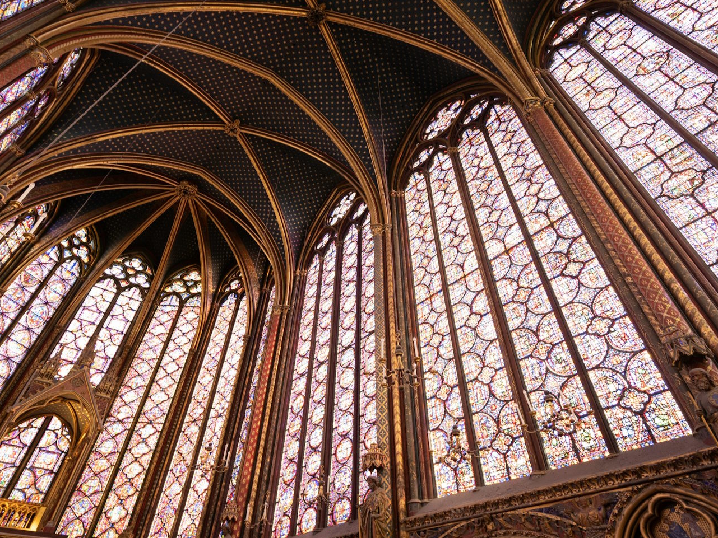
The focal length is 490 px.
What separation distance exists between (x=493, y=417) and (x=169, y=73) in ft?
34.6

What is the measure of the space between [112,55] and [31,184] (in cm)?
719

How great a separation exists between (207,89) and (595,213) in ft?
32.8

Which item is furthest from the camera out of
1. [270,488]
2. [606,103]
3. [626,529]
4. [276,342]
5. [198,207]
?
[198,207]

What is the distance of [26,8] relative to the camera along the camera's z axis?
826 centimetres

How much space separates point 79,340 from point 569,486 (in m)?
13.7

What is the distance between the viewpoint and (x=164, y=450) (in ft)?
41.2

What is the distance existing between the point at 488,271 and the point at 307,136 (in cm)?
724

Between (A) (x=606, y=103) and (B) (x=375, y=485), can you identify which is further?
(A) (x=606, y=103)

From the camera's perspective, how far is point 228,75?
1226 cm

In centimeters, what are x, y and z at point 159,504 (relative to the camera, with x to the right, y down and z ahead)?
(-470, 555, 1158)

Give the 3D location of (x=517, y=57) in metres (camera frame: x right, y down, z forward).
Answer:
(3.11, -4.16, 9.66)

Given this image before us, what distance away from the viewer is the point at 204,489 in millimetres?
11040

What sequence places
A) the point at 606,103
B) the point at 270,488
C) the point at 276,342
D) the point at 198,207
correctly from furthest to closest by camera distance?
the point at 198,207, the point at 276,342, the point at 270,488, the point at 606,103

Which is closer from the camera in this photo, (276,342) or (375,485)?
(375,485)

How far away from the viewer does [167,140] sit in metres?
13.7

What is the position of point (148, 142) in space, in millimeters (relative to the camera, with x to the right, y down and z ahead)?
(-5772, -3466, 13481)

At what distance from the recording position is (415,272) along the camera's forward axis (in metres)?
9.83

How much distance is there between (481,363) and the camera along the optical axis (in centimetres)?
726

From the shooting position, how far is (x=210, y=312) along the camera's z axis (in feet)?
53.4

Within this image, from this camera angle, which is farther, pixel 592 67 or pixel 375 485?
pixel 592 67

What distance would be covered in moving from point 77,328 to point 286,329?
6695 mm

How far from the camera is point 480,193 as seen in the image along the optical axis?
9.52 metres
